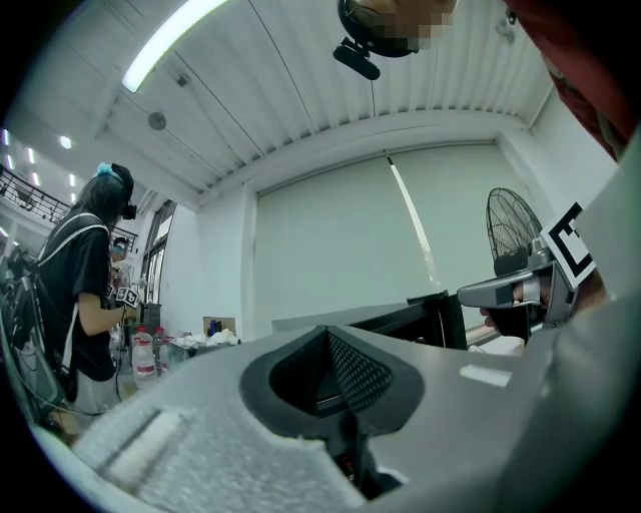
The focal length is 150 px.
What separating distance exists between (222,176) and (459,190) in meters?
2.952

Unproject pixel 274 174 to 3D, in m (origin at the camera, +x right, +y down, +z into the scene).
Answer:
(-0.596, -0.974, 1.707)

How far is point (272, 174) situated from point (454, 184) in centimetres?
206.5

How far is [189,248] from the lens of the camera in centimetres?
183.7

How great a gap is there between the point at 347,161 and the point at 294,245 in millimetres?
1159

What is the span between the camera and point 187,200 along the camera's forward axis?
1805 mm

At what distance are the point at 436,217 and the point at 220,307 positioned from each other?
7.708 ft

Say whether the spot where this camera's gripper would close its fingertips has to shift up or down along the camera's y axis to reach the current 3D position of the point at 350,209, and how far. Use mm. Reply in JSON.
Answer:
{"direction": "up", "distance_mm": 491}

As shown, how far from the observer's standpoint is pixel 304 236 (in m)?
1.529

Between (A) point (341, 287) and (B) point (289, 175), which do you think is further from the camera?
(B) point (289, 175)

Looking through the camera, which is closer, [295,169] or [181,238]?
[295,169]

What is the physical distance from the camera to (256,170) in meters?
1.690

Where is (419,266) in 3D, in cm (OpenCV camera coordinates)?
(81.8, 10.7, 116.7)

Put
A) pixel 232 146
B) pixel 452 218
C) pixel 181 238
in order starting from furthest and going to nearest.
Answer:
pixel 181 238 → pixel 232 146 → pixel 452 218

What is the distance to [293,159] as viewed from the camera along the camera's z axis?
5.203 ft

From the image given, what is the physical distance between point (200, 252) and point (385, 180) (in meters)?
2.441

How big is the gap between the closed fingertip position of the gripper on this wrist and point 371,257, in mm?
1261

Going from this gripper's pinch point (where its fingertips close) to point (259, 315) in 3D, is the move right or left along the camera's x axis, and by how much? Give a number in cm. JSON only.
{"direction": "left", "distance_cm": 66.0}

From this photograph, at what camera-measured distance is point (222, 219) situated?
1743 mm

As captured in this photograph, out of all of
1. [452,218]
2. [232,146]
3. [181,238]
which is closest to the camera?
[452,218]

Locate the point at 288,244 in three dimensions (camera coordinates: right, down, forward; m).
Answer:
(-0.357, -0.089, 1.557)

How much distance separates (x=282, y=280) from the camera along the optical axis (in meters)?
1.472

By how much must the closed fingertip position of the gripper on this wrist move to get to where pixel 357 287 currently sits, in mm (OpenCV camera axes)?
(283, 235, 1159)

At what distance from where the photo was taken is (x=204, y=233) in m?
1.798

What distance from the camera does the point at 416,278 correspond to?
3.774ft

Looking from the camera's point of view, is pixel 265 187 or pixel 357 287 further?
pixel 265 187

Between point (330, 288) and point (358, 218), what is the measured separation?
27.82 inches
